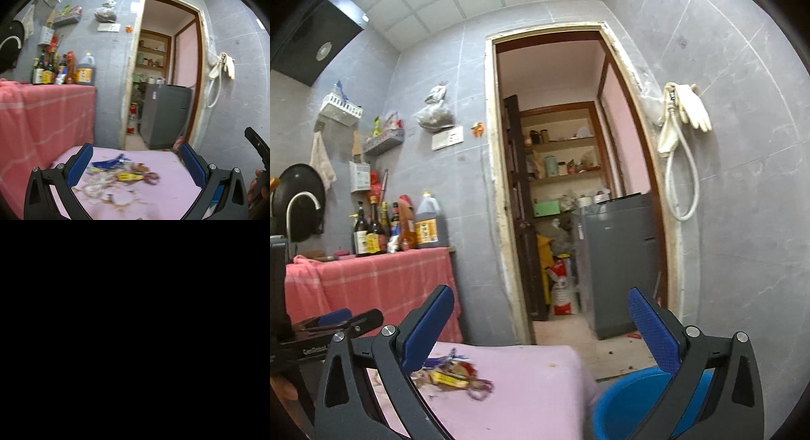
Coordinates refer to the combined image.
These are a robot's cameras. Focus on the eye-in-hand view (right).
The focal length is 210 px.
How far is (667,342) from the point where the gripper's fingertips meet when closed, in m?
0.085

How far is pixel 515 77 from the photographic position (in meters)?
1.674

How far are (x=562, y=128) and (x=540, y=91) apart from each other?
1.724ft

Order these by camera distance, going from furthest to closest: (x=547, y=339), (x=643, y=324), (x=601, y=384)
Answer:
(x=547, y=339), (x=601, y=384), (x=643, y=324)

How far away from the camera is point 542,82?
1.835 metres

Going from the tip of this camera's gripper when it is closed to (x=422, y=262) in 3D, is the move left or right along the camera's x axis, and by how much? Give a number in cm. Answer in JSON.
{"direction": "left", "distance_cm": 37.9}

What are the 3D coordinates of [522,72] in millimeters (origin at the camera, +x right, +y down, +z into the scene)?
(-155, -1485, 1623)

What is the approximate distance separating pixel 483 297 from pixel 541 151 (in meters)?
1.746

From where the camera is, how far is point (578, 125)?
213.2cm

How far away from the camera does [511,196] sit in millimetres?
923

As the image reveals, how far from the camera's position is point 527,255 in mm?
1618

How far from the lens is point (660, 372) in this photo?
309 millimetres

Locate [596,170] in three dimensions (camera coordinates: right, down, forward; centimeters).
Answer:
(60.3, -56.7, 204.1)

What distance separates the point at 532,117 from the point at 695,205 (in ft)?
6.374

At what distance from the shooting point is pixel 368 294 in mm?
350

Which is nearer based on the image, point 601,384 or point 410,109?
point 601,384

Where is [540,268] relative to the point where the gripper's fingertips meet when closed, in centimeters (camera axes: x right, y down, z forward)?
(2.1, 31.0, 154.9)

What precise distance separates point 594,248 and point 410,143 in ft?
3.816

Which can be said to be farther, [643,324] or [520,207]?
[520,207]

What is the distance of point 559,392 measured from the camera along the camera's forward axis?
0.244m

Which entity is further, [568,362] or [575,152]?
[575,152]

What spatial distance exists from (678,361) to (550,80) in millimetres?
2364

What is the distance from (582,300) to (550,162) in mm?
1386

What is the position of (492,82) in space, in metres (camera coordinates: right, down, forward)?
(-0.233, -0.722, 0.844)

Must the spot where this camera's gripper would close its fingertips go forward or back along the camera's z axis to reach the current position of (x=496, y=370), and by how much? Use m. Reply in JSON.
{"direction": "forward", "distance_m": 0.192}

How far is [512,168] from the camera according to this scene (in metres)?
1.671

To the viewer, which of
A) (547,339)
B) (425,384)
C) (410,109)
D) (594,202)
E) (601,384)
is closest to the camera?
(425,384)
